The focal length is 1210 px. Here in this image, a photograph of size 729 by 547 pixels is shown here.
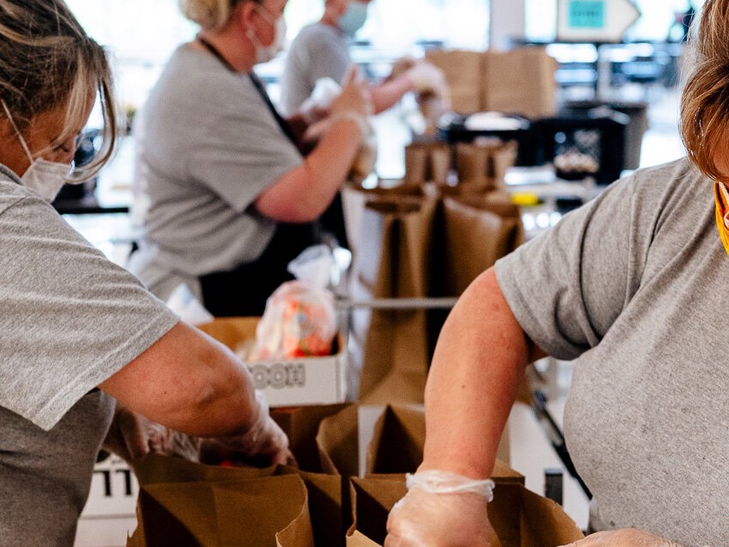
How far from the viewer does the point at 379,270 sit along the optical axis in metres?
2.51

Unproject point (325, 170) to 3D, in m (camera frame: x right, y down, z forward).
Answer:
(-0.09, -0.25, 2.95)

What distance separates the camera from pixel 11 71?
141cm

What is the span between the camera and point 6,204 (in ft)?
4.14

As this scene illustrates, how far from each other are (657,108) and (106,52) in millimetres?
18651

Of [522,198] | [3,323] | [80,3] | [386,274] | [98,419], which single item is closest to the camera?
[3,323]

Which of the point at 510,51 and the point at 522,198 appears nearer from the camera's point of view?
the point at 522,198

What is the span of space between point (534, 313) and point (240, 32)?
1.80 m

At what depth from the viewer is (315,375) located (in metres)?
2.10

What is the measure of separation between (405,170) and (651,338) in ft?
8.09

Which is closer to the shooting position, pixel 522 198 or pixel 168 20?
pixel 522 198

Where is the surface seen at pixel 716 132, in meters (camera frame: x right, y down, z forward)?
(0.33, -0.13, 1.11)

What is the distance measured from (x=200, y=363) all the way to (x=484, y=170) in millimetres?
2277

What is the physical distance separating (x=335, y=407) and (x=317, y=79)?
327 centimetres

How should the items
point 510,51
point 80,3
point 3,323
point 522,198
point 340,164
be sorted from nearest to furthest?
point 3,323, point 340,164, point 522,198, point 510,51, point 80,3

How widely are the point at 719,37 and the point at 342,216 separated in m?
3.21

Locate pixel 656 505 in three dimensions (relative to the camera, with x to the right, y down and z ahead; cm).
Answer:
(31, 25, 126)

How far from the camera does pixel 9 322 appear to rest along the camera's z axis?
4.06 ft

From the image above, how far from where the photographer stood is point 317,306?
86.5 inches

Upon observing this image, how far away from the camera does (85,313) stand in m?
1.24

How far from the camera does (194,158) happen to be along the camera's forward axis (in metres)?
2.92

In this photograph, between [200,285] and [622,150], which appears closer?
[200,285]

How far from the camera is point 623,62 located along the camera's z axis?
17473mm
